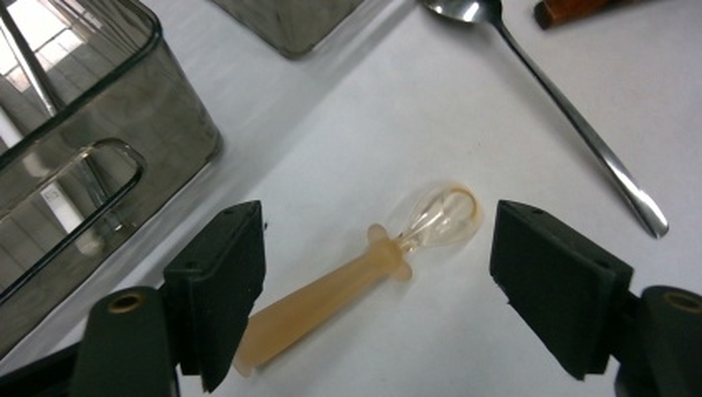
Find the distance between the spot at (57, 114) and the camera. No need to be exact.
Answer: about 10 centimeters
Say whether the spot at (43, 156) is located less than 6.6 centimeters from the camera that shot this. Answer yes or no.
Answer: no
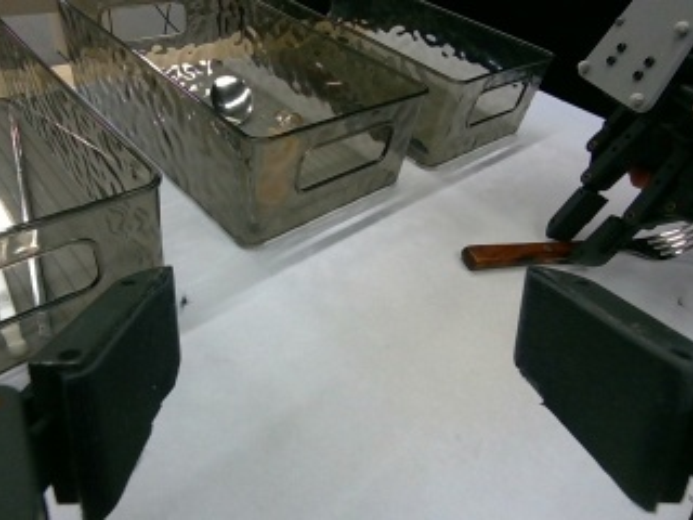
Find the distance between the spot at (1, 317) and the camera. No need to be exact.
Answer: about 21 centimeters
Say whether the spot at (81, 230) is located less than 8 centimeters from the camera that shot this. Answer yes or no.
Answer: no
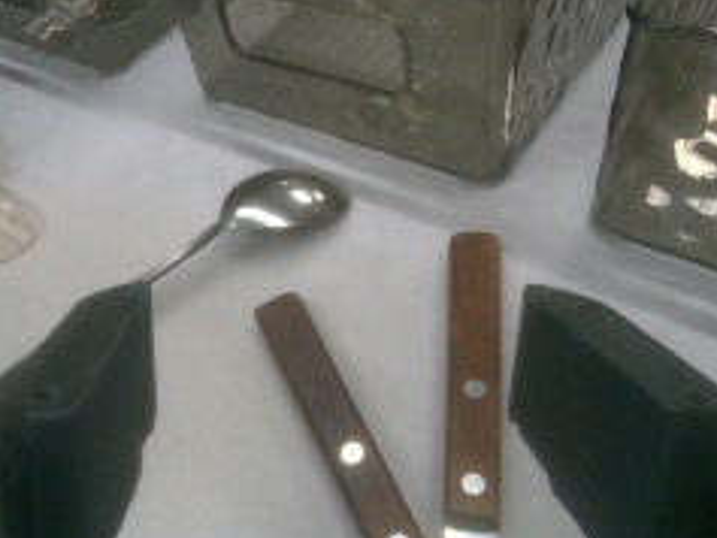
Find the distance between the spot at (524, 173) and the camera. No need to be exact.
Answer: about 25 centimeters
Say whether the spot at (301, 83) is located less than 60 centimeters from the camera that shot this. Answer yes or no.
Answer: yes
